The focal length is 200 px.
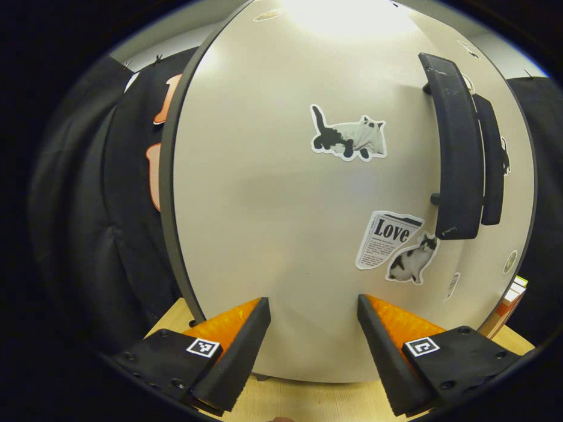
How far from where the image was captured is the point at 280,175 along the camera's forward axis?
0.136m

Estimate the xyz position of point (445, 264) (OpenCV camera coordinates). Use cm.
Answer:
(15.2, 5.9, 12.6)

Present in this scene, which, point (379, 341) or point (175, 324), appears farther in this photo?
point (175, 324)

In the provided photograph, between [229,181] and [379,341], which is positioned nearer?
[379,341]

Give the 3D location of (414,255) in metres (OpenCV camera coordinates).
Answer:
(0.110, 0.044, 0.130)

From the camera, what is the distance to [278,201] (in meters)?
0.140

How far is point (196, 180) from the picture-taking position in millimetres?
148

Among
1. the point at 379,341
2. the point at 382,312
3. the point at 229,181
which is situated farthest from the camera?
the point at 229,181

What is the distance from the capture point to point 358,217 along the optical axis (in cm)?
13.2

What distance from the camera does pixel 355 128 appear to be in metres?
0.120

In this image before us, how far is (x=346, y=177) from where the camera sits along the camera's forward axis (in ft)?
0.421

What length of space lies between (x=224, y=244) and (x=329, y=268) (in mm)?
89

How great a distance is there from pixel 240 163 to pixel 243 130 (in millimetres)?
29

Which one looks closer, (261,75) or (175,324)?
(261,75)

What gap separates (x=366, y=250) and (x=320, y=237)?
3.9cm

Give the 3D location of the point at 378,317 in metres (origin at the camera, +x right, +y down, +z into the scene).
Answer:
(0.061, 0.082, 0.097)

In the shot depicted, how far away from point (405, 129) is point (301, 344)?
26.0 cm

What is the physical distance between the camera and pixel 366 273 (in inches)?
5.50

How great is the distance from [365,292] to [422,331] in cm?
7.8

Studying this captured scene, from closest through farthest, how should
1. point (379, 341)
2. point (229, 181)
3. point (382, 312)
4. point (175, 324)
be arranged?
point (379, 341) < point (382, 312) < point (229, 181) < point (175, 324)

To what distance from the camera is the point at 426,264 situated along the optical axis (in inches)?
5.10

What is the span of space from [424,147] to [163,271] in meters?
0.906

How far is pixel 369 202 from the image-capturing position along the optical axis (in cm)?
12.9
